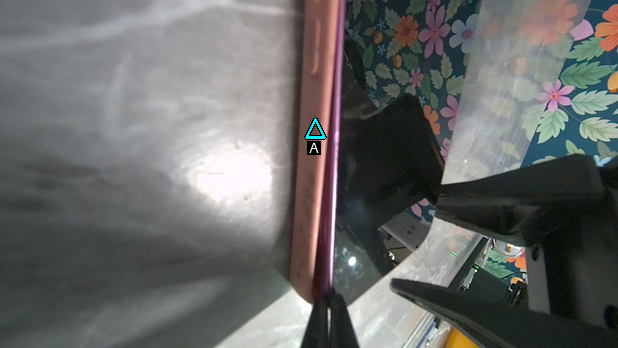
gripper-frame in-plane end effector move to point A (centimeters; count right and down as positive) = [-0.3, -6.4]
